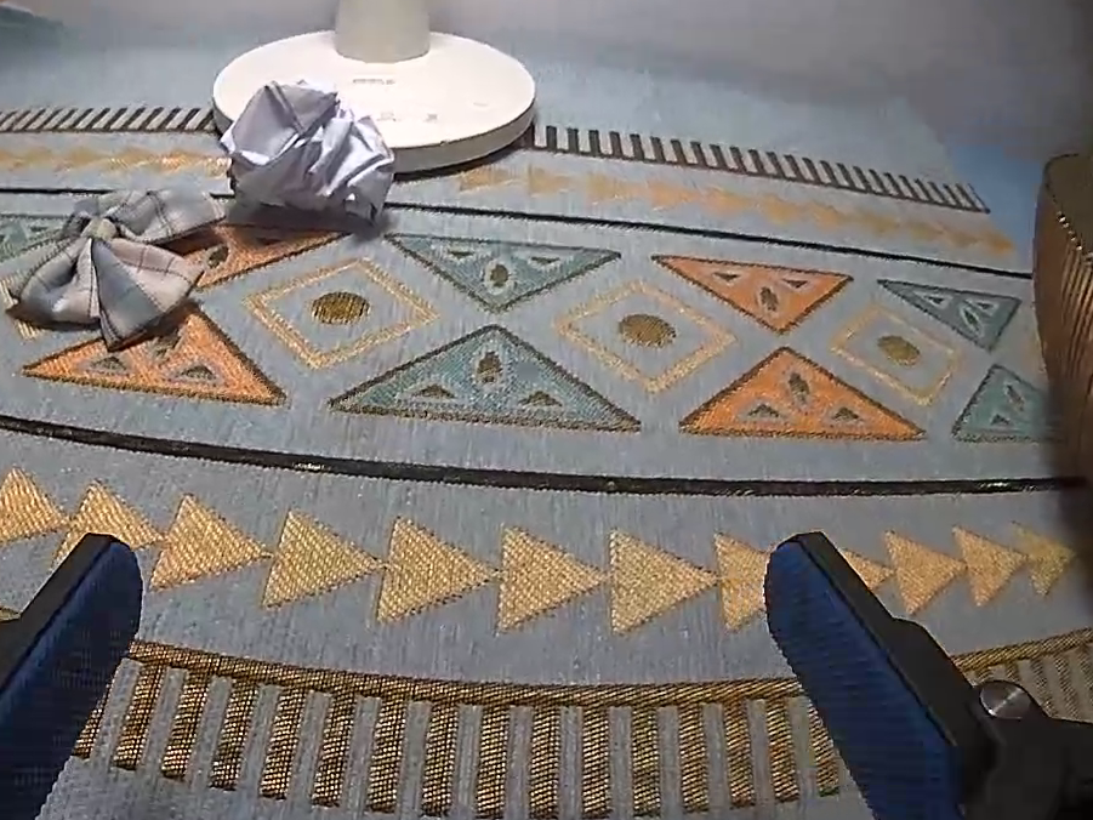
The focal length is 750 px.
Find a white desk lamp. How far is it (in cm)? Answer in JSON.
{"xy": [381, 73], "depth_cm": 35.3}
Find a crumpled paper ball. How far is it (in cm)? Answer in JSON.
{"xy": [308, 164], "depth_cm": 25.3}
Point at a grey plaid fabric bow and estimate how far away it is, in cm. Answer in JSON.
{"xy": [120, 273], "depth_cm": 22.3}
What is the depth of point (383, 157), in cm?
26.2
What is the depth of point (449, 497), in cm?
18.4
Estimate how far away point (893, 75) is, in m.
0.409
